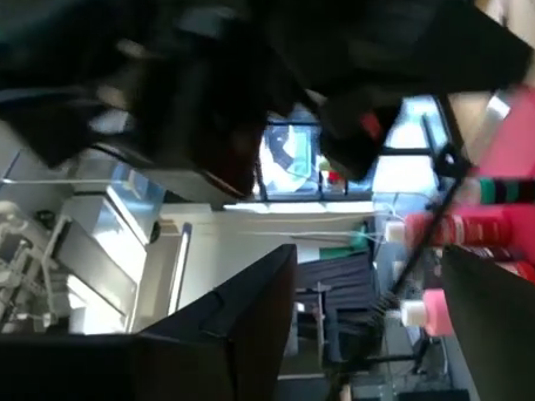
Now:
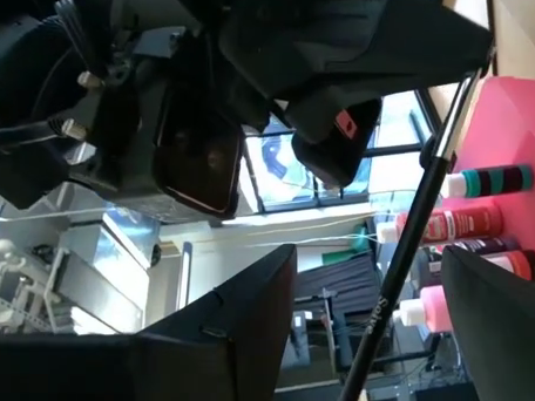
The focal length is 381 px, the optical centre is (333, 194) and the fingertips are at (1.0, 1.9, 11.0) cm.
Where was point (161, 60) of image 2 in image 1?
[206, 39]
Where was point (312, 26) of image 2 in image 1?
[360, 23]
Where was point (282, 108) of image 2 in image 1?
[312, 99]
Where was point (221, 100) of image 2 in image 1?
[260, 85]
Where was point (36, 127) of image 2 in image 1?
[78, 92]
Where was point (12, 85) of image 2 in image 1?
[60, 45]
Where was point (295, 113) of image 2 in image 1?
[329, 106]
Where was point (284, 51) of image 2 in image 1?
[331, 44]
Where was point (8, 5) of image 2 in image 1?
out of view
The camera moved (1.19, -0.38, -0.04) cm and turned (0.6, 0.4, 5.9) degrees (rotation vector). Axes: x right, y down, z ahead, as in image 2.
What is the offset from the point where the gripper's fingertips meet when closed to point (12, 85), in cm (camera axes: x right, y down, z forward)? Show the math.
Same point in image 1: (60, 45)
Lens distortion: small
Without the rotation = (60, 45) rotated by (-0.6, -0.4, -5.9) degrees = (43, 78)
Parallax in x = 43 − 12 = 31 px
Pixels from centre = 43 − 333 = -290 px
Depth = (focal length × move right − pixels from centre × move ahead) ÷ parallax = (381 × 1.19 − (-290) × (-0.04)) ÷ 31 = (453.39 − 11.6) ÷ 31 = 441.79 ÷ 31 = 14.3 cm
Right of the camera ≈ -12.2 cm
Down from the camera ≈ -4.2 cm
Offset = (right, down, depth) − fingertips = (-12.2, -4.2, 14.3) − (1.0, 1.9, 11.0) = (-13.2, -6.1, 3.3) cm
Would the fingertips close on that exact spot? no
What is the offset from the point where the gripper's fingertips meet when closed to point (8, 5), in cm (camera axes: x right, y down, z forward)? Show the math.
Same point in image 1: out of view, so can't triangulate
Depth ≈ 16.6 cm
Right of the camera ≈ -14.3 cm
Down from the camera ≈ -8.4 cm
Offset = (right, down, depth) − fingertips = (-14.3, -8.4, 16.6) − (1.0, 1.9, 11.0) = (-15.3, -10.3, 5.6) cm
Would the fingertips close on that exact spot? no
